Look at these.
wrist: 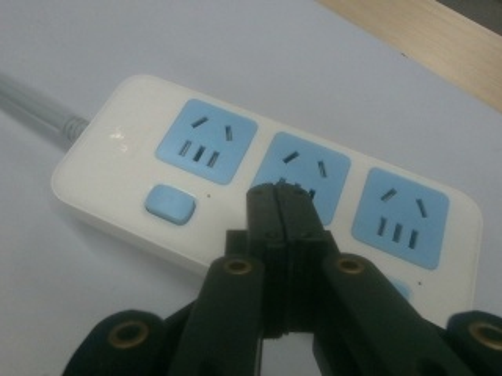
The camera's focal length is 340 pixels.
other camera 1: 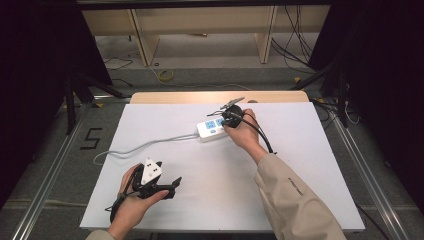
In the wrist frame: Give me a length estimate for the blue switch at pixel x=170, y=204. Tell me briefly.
Looks like 1.8 centimeters.
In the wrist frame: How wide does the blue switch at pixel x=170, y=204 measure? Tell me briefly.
It measures about 1.2 centimeters.
